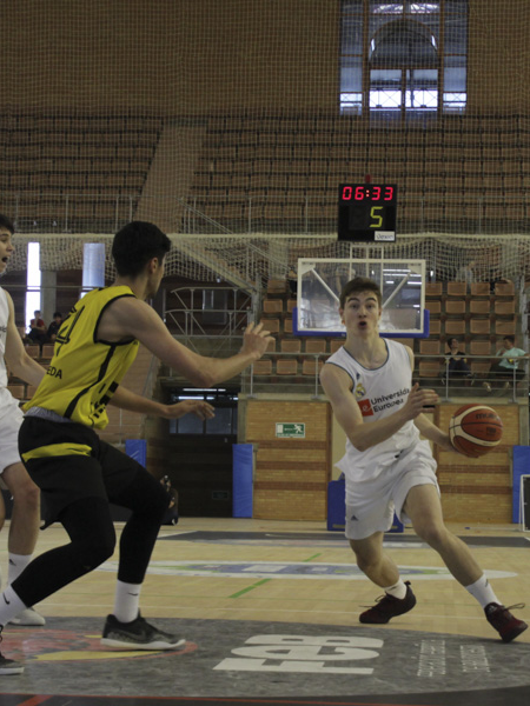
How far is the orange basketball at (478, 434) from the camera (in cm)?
554.7
